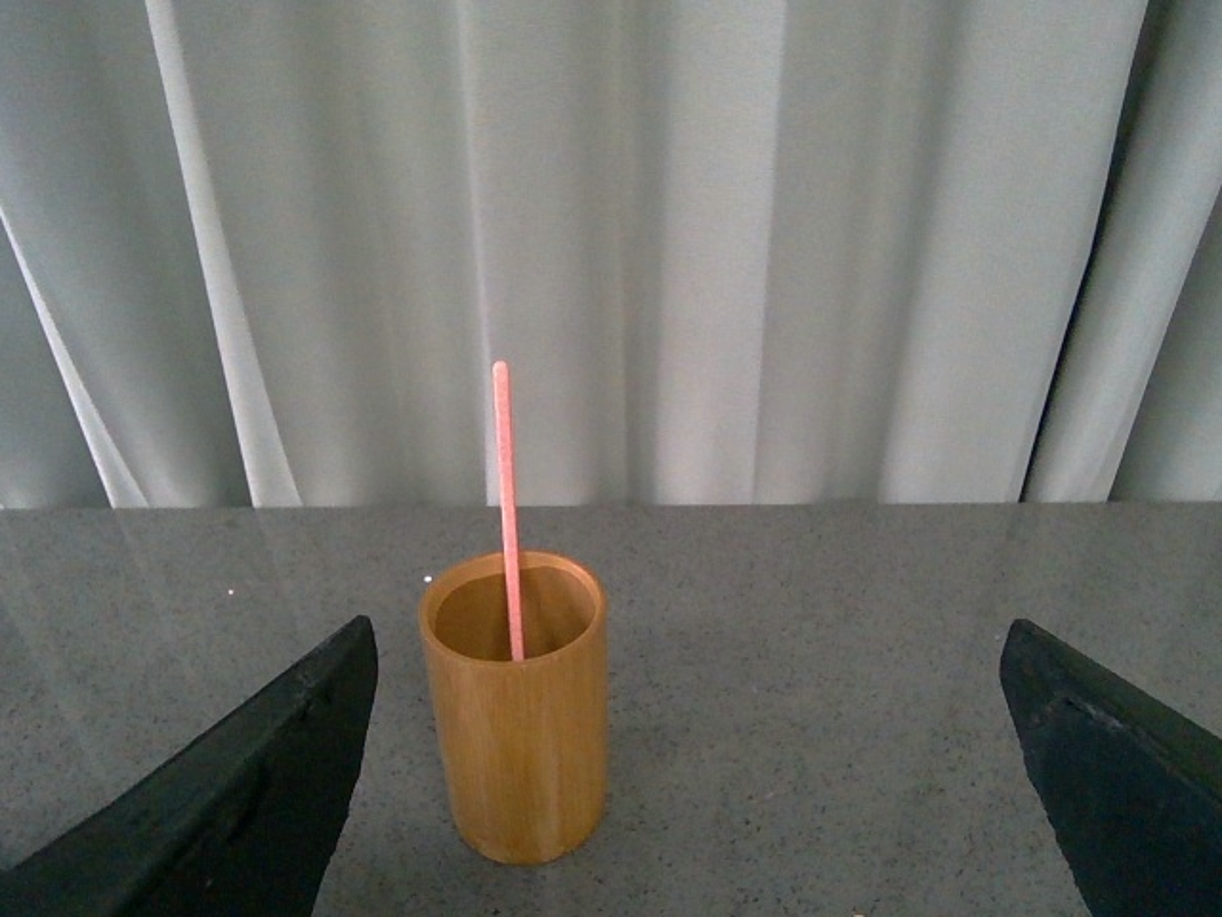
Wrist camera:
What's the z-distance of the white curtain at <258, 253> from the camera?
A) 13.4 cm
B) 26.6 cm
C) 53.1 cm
C
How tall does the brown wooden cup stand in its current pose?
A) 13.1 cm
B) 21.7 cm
A
